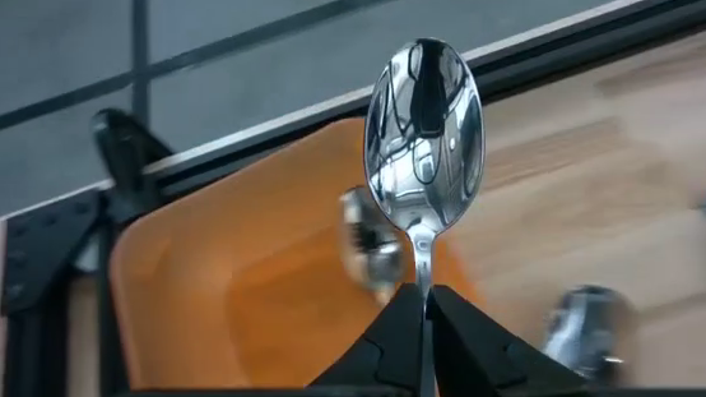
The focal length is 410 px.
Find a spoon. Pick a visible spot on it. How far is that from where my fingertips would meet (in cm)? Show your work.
Where the fingertips would meet: pixel (426, 302), depth: about 11.0 cm
Spoon: pixel (426, 119), depth: about 11.0 cm
Ahead = object depth - fingertip depth = 11.0 - 11.0 = 0.0 cm
Right of the fingertips: about 0.0 cm
Down from the fingertips: about -4.9 cm
Total distance = sqrt(ahead^2 + right^2 + down^2) = sqrt(0.0^2 + 0.0^2 + (-4.9)^2) = 4.9 cm
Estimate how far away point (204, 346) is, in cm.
20.5
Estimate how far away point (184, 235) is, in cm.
18.4
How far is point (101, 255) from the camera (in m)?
0.227
